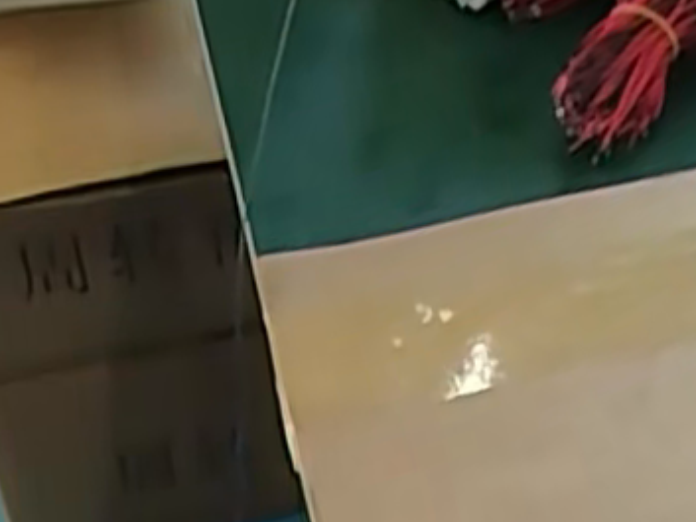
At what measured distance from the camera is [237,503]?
127.9 centimetres

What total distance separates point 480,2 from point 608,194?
148 mm

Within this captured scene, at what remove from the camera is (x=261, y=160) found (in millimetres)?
491

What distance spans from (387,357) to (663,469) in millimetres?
100

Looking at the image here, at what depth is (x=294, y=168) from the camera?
51.3 cm

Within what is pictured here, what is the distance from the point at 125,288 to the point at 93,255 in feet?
0.134

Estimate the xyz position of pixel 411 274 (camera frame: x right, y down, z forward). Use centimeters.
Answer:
(2.2, 0.5, 47.2)

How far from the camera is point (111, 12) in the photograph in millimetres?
1099

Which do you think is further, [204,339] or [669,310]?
[204,339]

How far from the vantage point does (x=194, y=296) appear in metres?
1.123

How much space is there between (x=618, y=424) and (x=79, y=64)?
0.838m

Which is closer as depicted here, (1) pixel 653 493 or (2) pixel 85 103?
(1) pixel 653 493

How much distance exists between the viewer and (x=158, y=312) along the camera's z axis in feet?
3.724

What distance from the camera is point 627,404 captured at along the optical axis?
0.406 metres

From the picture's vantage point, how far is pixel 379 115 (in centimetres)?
56.6

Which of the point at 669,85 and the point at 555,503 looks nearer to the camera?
the point at 555,503

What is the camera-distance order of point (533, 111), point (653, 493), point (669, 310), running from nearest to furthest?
point (653, 493) < point (669, 310) < point (533, 111)

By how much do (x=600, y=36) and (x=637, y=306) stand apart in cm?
12.6

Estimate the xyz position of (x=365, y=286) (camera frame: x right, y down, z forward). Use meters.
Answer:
(0.006, 0.009, 0.472)

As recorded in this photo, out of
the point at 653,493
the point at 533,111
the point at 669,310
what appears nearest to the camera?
the point at 653,493

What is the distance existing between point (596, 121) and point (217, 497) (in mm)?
838

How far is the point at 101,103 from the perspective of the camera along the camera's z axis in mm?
1153

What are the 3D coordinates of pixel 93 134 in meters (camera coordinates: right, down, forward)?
(-0.219, -0.109, 1.189)
